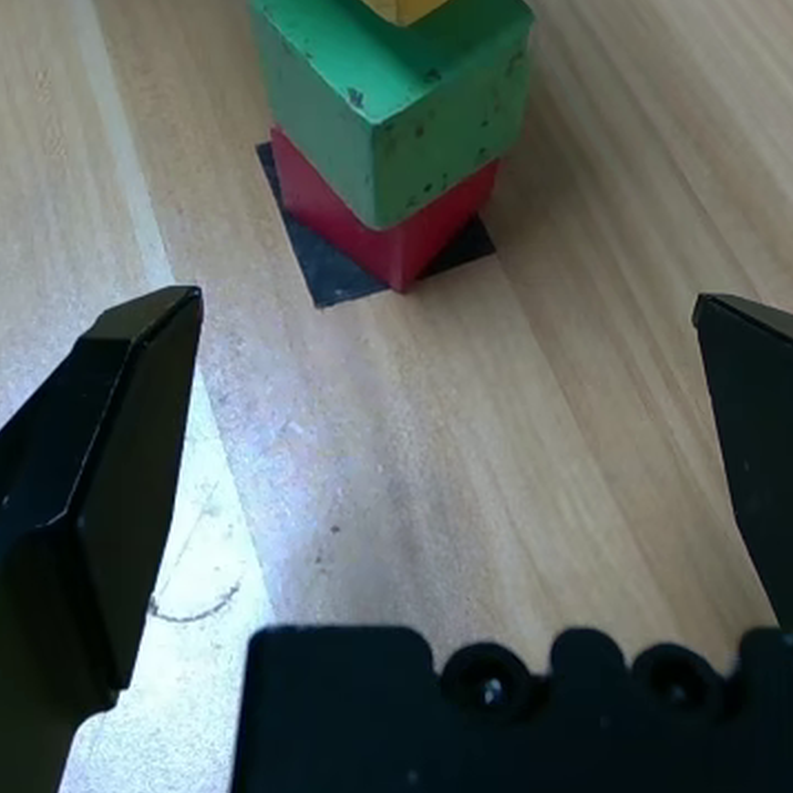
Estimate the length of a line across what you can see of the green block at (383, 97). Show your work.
Real size ≈ 5.4 cm
Endpoints: (268, 88), (524, 109)
Apparent size = √((524 - 268)² + (109 - 88)²) = 257 px
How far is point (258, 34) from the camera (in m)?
0.177
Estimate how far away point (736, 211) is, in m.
0.225
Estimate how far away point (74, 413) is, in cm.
9.0
